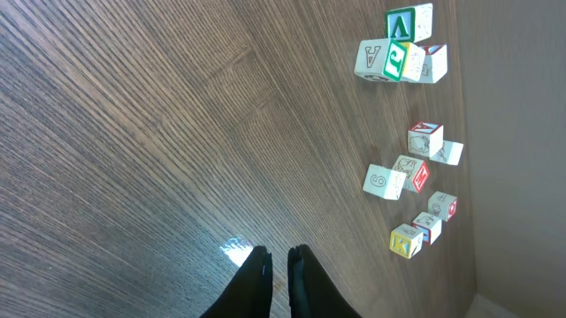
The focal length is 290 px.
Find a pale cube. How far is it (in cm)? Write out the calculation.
Pixel: (443, 202)
Edge pixels: (430, 199), (455, 211)
Size in the image = √((455 - 430)² + (211 - 199)²) = 28 px
Real size ≈ 4.1 cm
Distance = focal length × real size / size in the image = 290 × 4.1 / 28 = 42.5 cm
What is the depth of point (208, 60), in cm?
17.4
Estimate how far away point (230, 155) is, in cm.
19.9
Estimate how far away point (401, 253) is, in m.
0.378
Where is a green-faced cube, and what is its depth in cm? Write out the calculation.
Pixel: (409, 18)
Edge pixels: (386, 22), (432, 22)
Size in the image = 432 - 386 = 46 px
Real size ≈ 4.1 cm
Distance = focal length × real size / size in the image = 290 × 4.1 / 46 = 25.8 cm
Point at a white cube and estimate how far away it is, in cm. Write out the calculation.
Pixel: (384, 181)
Edge pixels: (366, 177), (402, 188)
Size in the image = √((402 - 366)² + (188 - 177)²) = 38 px
Real size ≈ 3.7 cm
Distance = focal length × real size / size in the image = 290 × 3.7 / 38 = 28.2 cm
